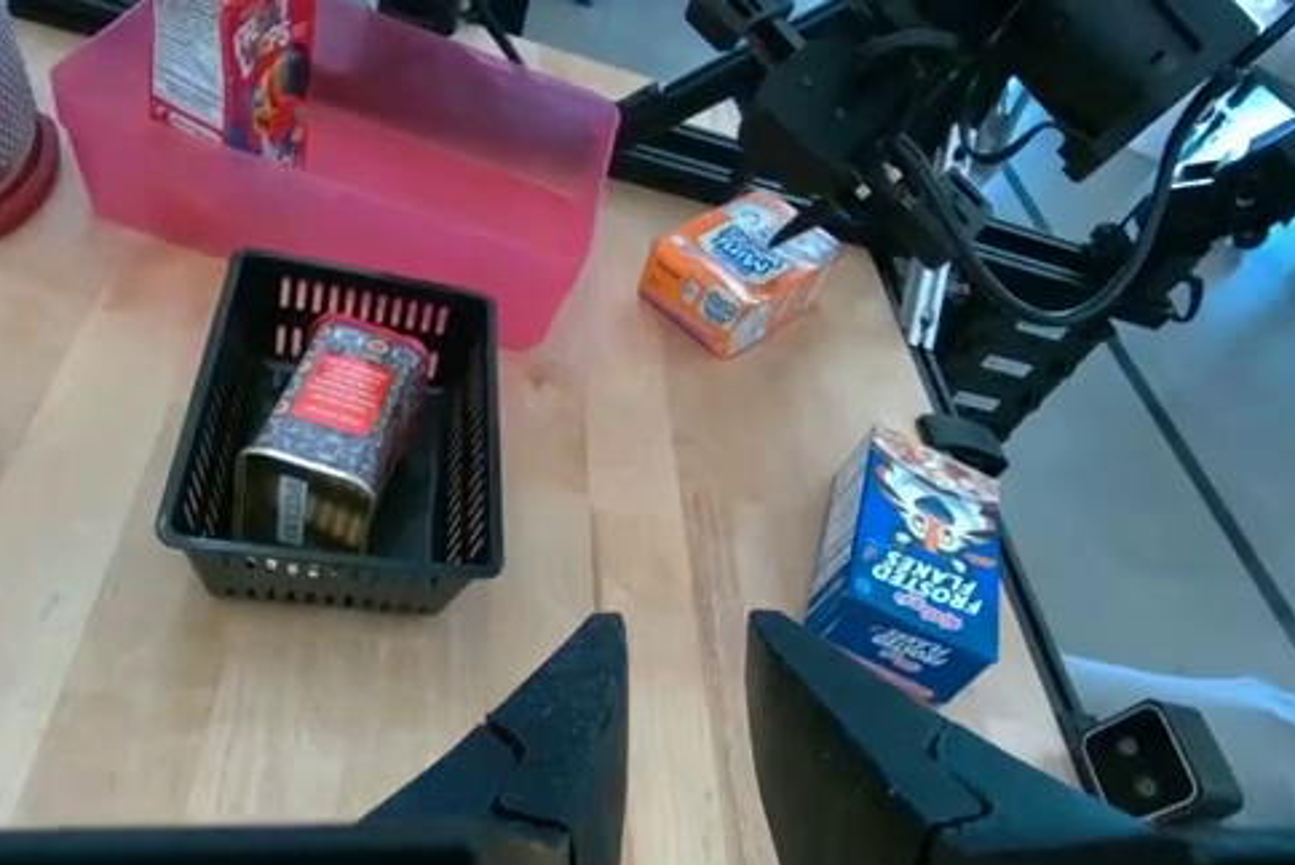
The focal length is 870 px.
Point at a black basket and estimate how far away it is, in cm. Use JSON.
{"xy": [311, 574], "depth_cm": 29.8}
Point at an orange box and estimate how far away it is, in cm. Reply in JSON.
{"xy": [734, 285], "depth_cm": 48.2}
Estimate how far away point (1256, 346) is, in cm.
284.1
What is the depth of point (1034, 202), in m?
2.974
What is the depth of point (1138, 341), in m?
2.596
